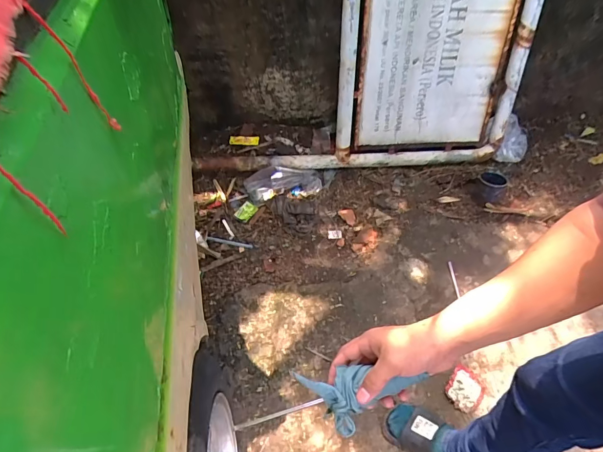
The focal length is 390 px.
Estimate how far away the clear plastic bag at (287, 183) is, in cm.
153.1
